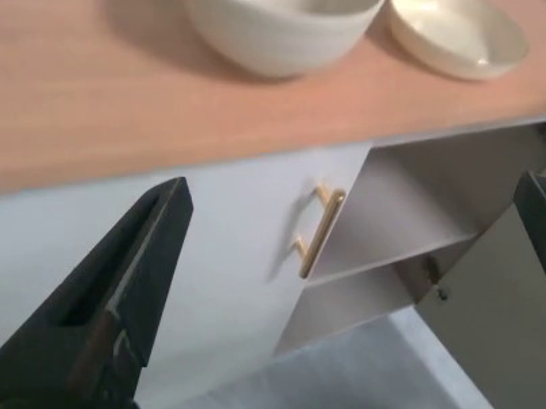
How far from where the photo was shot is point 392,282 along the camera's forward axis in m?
0.976

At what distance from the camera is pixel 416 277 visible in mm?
927

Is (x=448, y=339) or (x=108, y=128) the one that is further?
(x=448, y=339)

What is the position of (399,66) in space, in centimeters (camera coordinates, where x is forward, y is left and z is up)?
(35.1, -10.3, 11.2)

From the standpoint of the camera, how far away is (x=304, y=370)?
0.973 meters

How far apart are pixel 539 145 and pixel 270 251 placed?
441 millimetres

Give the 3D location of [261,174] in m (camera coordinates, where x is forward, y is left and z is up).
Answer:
(0.337, 0.008, 0.022)

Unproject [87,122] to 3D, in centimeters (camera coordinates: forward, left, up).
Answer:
(23.9, 9.5, 4.2)

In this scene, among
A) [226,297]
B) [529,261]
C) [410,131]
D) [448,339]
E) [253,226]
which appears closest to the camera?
[410,131]

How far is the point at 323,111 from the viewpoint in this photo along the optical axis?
0.951 ft

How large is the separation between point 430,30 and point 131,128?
30.9cm

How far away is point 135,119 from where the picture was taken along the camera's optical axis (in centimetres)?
24.8

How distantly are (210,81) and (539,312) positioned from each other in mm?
690

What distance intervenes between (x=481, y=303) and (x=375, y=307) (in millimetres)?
230

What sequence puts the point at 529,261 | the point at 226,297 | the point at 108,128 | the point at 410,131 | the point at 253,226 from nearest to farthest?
1. the point at 108,128
2. the point at 410,131
3. the point at 253,226
4. the point at 226,297
5. the point at 529,261

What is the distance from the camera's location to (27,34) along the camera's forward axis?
10.90 inches

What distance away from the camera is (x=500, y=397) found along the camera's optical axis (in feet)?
2.716

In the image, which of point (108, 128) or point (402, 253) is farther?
point (402, 253)

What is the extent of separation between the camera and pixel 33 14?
0.292 m

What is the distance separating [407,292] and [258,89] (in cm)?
79.4

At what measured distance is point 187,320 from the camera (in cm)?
51.5

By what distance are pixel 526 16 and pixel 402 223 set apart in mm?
358

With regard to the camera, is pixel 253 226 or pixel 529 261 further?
pixel 529 261
